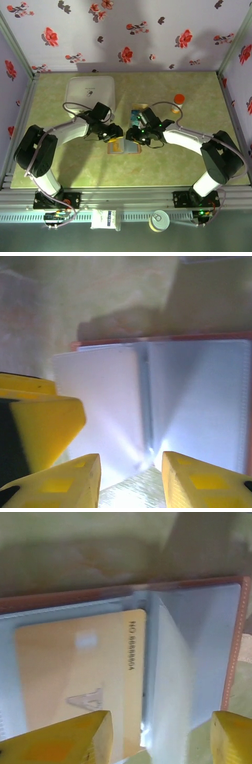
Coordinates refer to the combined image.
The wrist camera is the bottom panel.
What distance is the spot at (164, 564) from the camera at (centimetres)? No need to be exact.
About 13cm
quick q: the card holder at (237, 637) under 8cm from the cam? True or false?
False
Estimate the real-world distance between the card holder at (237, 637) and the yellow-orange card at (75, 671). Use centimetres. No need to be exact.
About 11cm
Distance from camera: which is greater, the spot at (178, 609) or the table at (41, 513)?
The spot at (178, 609)
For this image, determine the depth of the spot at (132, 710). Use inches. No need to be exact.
About 6in
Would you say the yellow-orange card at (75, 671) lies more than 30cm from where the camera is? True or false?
False
